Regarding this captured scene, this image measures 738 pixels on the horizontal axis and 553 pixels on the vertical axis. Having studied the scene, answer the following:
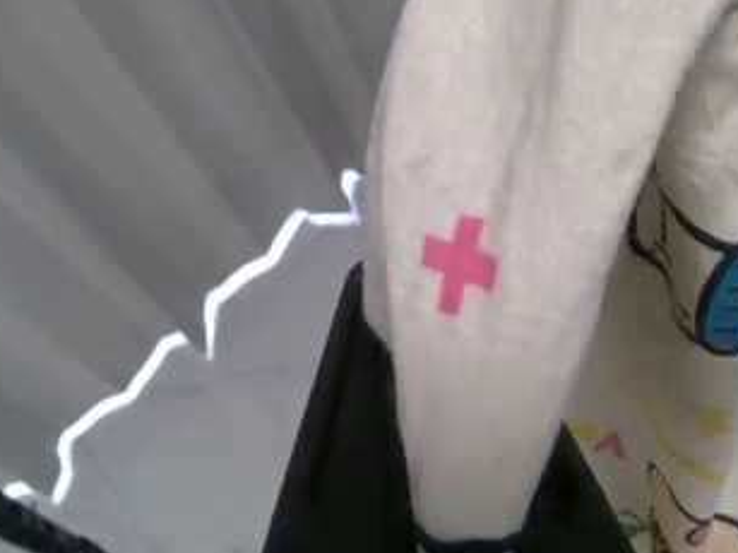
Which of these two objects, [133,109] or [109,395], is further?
[109,395]

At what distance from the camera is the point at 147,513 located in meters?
1.425

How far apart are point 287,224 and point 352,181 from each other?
17.0cm

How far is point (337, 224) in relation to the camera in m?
1.697

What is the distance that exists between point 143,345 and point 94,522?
0.360 metres

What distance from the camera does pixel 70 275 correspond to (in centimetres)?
140.6

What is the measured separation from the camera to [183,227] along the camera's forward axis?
1.532m

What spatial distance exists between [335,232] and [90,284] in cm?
52.6

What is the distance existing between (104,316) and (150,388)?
0.638 feet

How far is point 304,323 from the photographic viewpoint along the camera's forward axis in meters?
1.570

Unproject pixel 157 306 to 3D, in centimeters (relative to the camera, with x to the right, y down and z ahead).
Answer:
(-42.2, 6.2, 154.1)

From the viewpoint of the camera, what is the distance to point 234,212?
5.219 ft

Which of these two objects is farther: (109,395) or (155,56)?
(109,395)

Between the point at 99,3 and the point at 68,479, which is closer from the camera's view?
the point at 99,3

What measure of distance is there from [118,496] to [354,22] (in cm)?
101.7

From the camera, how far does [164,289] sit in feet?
5.052

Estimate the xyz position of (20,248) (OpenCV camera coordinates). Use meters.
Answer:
(-0.598, -0.047, 1.316)

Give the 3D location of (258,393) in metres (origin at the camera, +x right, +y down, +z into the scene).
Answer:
(-0.215, 0.228, 1.503)

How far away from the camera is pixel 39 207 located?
1295mm

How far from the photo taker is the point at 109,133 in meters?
1.333

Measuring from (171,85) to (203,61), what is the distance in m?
0.070
